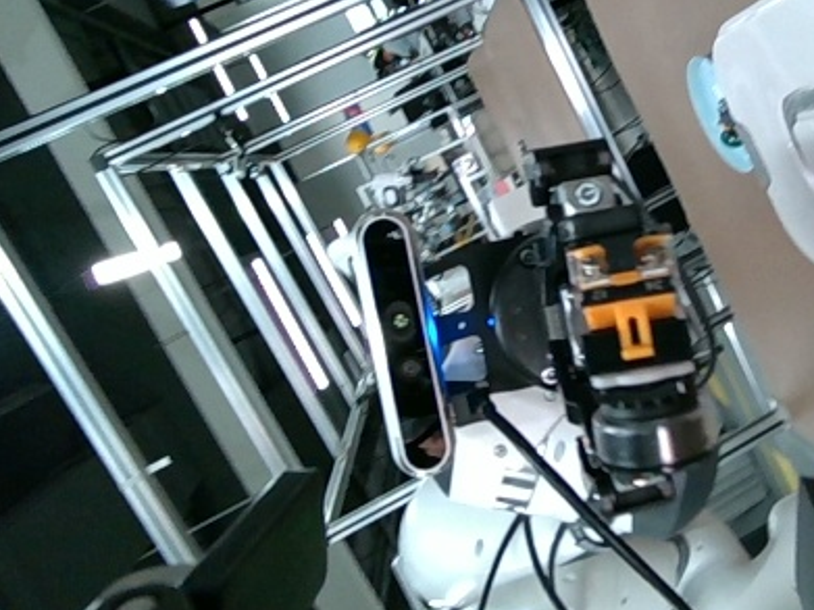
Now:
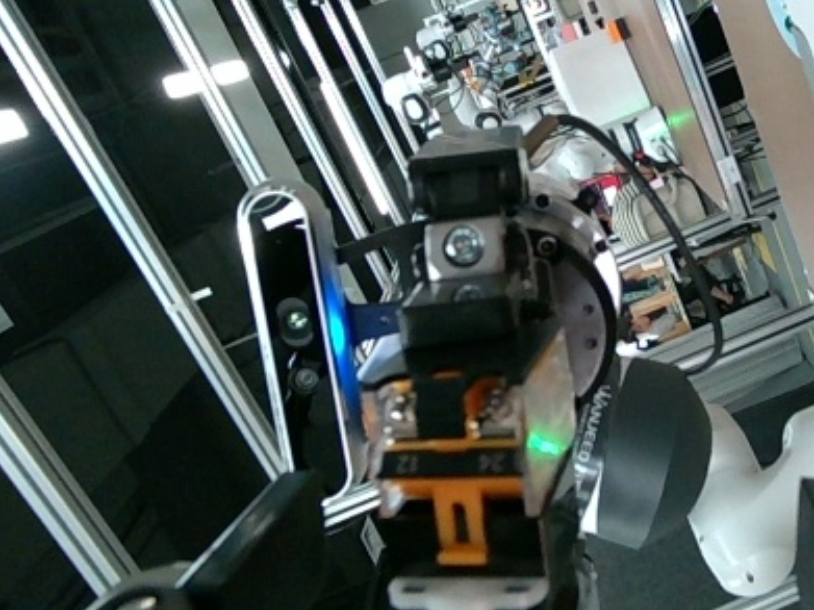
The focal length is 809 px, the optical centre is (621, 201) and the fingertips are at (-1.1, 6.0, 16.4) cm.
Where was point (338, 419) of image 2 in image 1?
[438, 404]
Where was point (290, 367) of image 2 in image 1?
[396, 361]
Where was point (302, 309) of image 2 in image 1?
[405, 310]
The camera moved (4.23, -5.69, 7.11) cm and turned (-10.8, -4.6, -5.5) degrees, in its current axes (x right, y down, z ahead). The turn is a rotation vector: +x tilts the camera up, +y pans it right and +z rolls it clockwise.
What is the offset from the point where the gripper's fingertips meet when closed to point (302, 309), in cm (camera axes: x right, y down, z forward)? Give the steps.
Match in image 1: (405, 310)
Lens distortion: small
With the camera's turn undone = (405, 310) rotated by (10.8, 4.6, 5.5) degrees = (472, 139)
Disparity in x = 472 - 302 = 170 px
Pixels from centre = 472 - 621 = -149 px
Depth = (focal length * move right - pixels from centre * move ahead) / disparity = (809 * 4.23 - (-149) * 7.11) / 170 = (3422.07 - (-1059.39)) / 170 = 4481.46 / 170 = 26.4 cm
Right of the camera = (x - centre x) * depth / focal length = (302 - 621) * 26.4 / 809 = -10.4 cm
Down from the camera = (y - centre y) * depth / focal length = (309 - 201) * 26.4 / 809 = 3.5 cm
Offset = (right, down, depth) - fingertips = (-10.4, 3.5, 26.4) - (-1.1, 6.0, 16.4) = (-9.3, -2.5, 10.0) cm
Between the fingers? no
